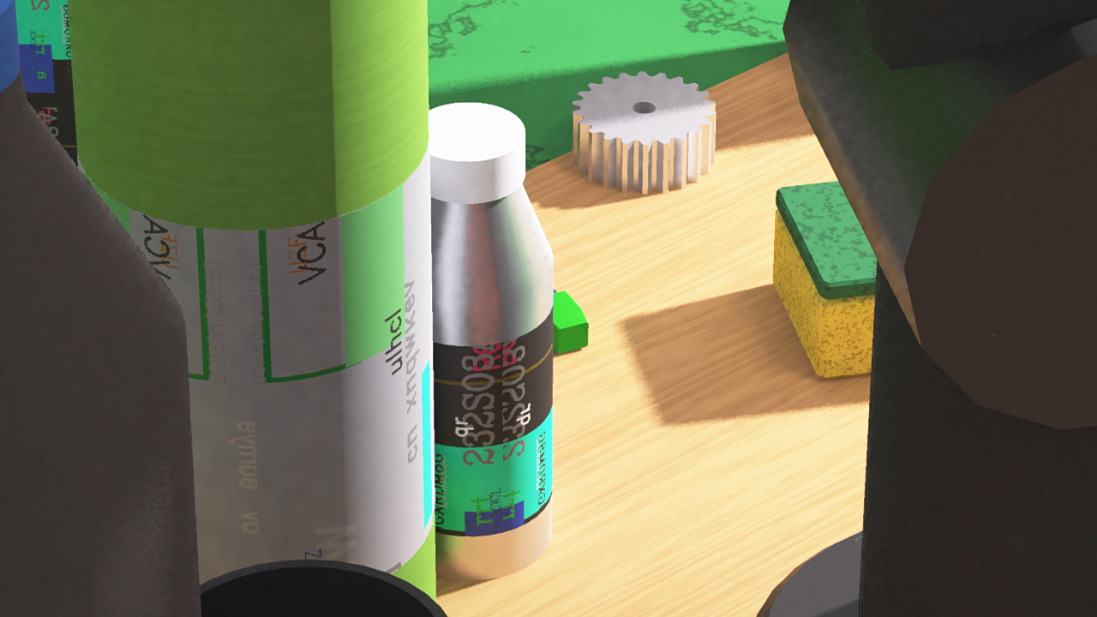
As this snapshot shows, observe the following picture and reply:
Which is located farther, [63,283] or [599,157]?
[599,157]

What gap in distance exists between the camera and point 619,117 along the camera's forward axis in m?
1.34

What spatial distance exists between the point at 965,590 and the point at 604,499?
0.19 metres

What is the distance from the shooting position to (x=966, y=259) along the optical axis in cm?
94.7

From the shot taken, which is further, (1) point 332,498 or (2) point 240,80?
(1) point 332,498

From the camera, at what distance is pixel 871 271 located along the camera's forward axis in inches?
48.60

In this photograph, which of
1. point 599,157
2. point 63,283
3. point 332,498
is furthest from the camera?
point 599,157

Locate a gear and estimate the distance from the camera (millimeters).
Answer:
(644, 133), 1331 millimeters

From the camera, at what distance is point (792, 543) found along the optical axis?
1.18m

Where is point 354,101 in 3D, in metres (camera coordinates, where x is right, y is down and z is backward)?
(-0.047, -0.050, -1.017)

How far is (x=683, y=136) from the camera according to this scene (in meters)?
1.33

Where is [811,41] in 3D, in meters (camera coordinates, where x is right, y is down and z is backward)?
(0.063, -0.064, -1.014)

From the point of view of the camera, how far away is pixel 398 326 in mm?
1065

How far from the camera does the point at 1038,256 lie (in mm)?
951

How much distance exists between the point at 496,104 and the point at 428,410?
0.989 ft

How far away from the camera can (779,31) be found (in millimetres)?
1424

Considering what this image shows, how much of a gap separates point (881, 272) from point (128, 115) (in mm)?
184
